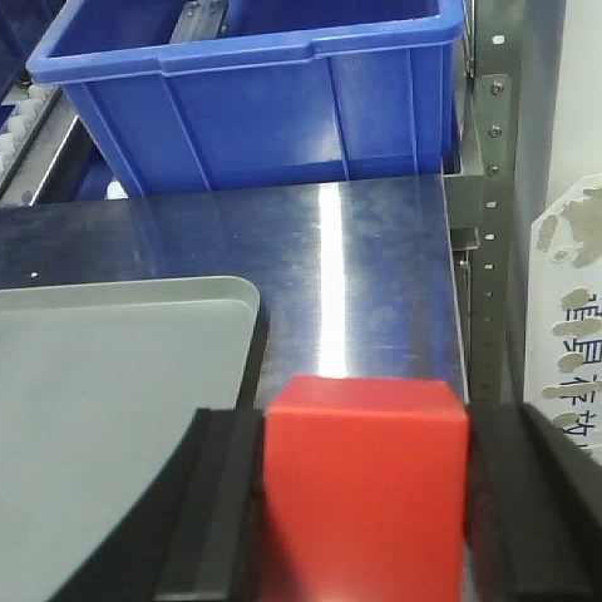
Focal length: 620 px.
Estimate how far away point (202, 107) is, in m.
0.523
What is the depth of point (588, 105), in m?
0.741
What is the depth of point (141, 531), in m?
0.081
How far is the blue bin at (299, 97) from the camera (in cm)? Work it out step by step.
Physical span ≈ 31.4 cm
Endpoints: (70, 97), (452, 97)
Span in the image = 452 - 70 = 382 px
Distance = focal length * physical span / span in the image = 620 * 31.4 / 382 = 51.0 cm
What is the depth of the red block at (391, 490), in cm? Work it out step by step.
Physical span ≈ 3.2 cm
Endpoints: (264, 488), (464, 492)
Span in the image = sqrt((464 - 264)^2 + (492 - 488)^2) = 200 px
Distance = focal length * physical span / span in the image = 620 * 3.2 / 200 = 9.9 cm
